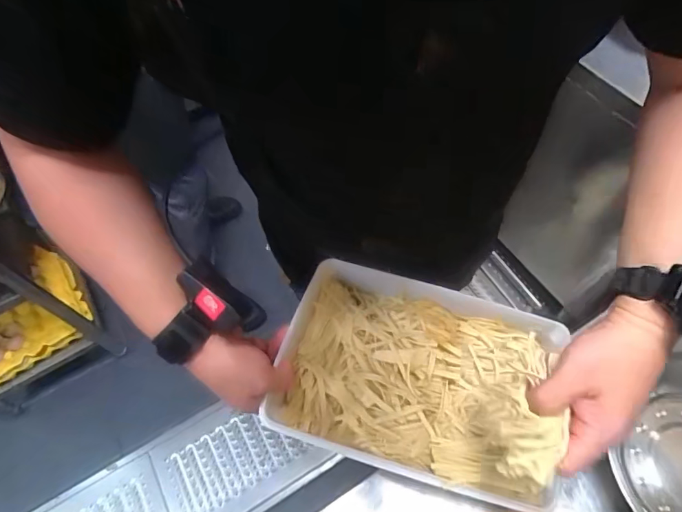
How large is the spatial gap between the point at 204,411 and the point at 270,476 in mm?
270

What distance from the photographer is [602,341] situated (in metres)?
0.34

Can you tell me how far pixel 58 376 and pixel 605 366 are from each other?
4.741ft

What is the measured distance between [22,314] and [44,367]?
0.16 meters

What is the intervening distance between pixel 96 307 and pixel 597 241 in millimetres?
1502

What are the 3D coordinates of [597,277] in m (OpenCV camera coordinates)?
(0.754, 0.064, 1.302)

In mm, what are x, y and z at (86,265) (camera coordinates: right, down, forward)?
(-226, 8, 412)

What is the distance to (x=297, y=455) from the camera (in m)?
1.24

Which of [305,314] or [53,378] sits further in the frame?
[53,378]

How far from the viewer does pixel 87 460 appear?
125.8cm

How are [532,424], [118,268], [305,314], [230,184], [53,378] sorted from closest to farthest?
[532,424] → [118,268] → [305,314] → [53,378] → [230,184]

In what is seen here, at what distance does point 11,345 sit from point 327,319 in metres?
1.08

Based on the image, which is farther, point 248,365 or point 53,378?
point 53,378

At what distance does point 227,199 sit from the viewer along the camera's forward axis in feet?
5.38

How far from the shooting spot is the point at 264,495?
3.929 ft

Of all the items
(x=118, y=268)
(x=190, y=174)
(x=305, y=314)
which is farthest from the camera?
(x=190, y=174)

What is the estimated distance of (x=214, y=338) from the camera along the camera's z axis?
0.43 meters

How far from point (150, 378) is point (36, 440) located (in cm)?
31.5

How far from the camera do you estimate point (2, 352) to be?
3.974 ft

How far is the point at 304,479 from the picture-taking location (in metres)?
1.20

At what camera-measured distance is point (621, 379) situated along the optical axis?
1.067ft

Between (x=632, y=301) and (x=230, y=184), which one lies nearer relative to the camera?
(x=632, y=301)

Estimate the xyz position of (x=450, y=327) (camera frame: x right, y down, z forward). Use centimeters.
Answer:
(12.9, 8.5, 53.0)
